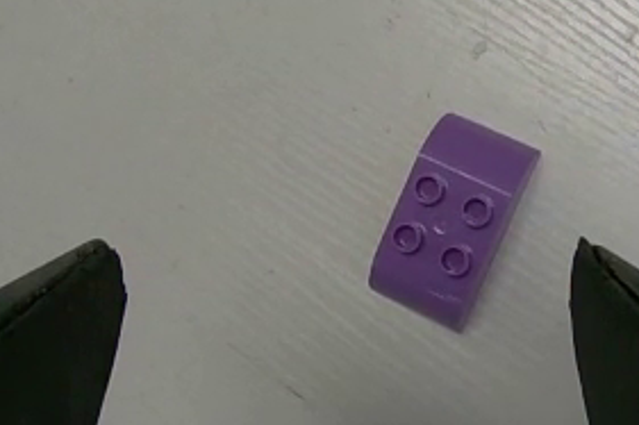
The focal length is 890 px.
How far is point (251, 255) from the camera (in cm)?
30.6
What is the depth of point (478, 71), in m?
0.286
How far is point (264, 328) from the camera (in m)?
0.304
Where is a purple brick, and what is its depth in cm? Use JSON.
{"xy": [469, 173], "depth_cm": 26.7}
